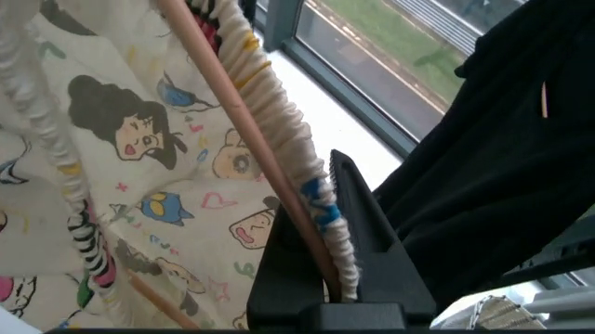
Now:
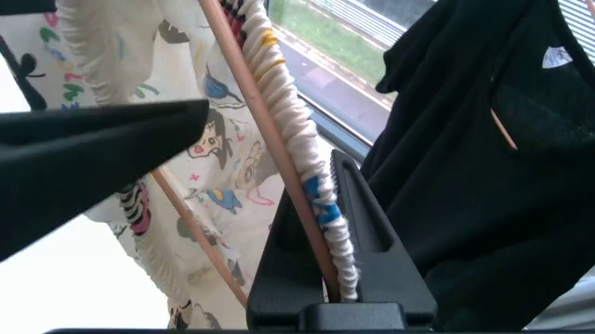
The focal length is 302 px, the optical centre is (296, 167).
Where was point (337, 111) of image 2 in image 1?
[366, 92]
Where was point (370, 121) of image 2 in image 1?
[400, 103]
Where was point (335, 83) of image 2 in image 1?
[368, 63]
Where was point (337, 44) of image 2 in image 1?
[373, 22]
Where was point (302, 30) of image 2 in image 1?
[339, 4]
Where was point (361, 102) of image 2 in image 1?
[392, 85]
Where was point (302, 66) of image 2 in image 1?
[335, 41]
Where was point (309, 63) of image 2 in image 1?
[342, 39]
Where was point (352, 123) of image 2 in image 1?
[380, 106]
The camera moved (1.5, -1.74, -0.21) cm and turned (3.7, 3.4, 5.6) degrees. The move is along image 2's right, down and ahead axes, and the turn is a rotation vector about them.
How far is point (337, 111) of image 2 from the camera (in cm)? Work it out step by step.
Match in image 1: (366, 92)
Lens distortion: small
Without the rotation = (366, 92) rotated by (-3.7, -3.4, -5.6) degrees = (340, 108)
Disparity in x = 340 − 337 = 3 px, too small to triangulate
Depth by eye ≈ 147.7 cm
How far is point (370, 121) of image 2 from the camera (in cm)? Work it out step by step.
Match in image 1: (400, 103)
Lens distortion: small
Without the rotation = (400, 103) rotated by (-3.7, -3.4, -5.6) degrees = (374, 115)
Disparity in y = 115 − 121 = -6 px, too small to triangulate
Depth by eye ≈ 138.4 cm
